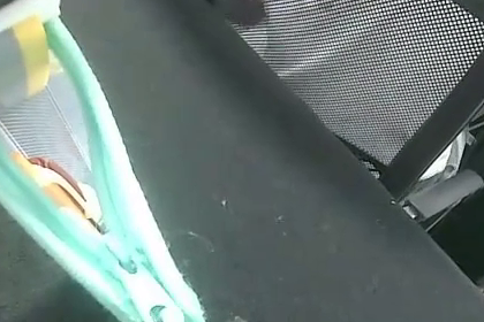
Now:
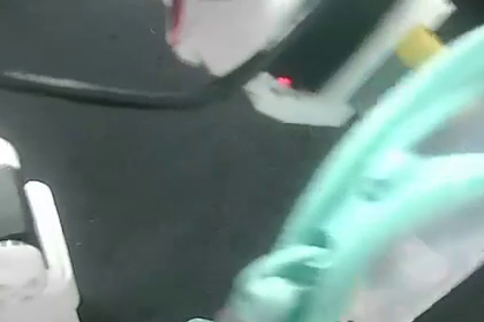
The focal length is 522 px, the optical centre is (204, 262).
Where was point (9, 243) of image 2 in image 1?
out of view
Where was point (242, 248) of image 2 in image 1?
out of view
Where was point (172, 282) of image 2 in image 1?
out of view
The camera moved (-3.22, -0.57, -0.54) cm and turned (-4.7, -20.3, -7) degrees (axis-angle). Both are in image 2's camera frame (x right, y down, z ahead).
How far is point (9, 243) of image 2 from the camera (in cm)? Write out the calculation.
Match in image 1: out of view, so can't triangulate
Estimated depth ≈ 13.9 cm
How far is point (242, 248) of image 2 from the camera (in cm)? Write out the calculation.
Match in image 1: out of view, so can't triangulate
Estimated depth ≈ 33.1 cm
